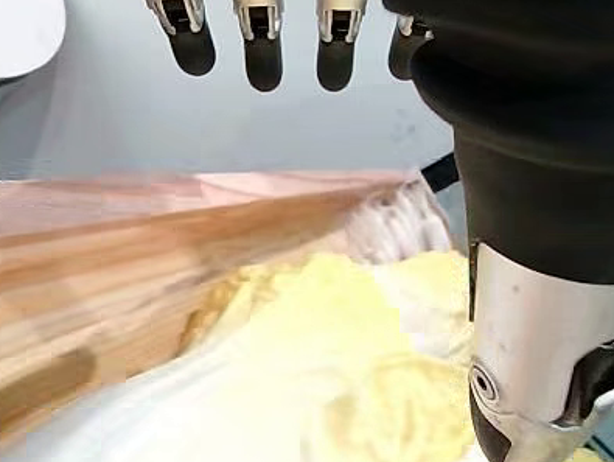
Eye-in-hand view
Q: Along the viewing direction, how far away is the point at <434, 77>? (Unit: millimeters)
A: Its depth is about 60 millimeters.
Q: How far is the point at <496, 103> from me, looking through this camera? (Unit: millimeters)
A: That's 53 millimeters.
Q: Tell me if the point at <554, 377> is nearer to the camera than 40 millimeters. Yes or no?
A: No.
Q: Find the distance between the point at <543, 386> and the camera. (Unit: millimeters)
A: Approximately 80 millimeters.
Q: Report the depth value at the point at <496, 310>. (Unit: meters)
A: Roughly 0.078 meters from the viewpoint.
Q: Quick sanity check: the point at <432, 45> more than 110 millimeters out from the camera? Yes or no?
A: No.
